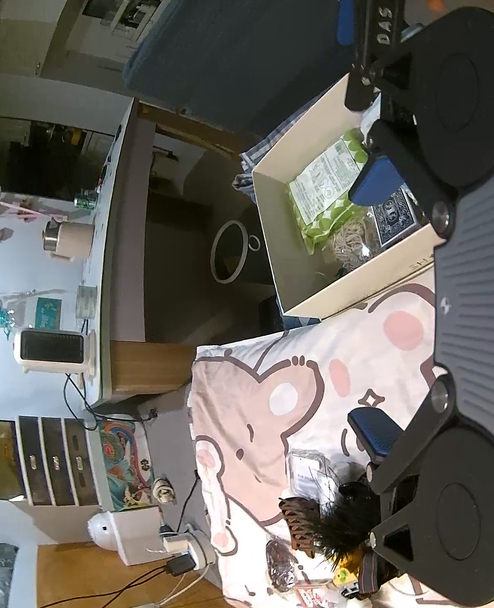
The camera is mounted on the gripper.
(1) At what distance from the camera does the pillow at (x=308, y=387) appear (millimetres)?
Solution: 402 mm
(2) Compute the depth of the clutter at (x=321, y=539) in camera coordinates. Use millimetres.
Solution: 282 mm
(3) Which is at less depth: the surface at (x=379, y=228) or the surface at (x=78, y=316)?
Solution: The surface at (x=379, y=228)
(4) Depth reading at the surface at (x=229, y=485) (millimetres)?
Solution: 532 mm
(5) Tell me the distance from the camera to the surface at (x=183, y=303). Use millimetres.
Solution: 1686 mm
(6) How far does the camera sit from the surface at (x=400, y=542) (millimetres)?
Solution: 63 mm
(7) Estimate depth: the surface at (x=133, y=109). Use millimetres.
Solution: 1002 mm
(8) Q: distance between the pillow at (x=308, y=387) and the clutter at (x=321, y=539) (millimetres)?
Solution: 211 mm
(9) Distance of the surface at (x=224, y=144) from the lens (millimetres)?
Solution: 1291 mm
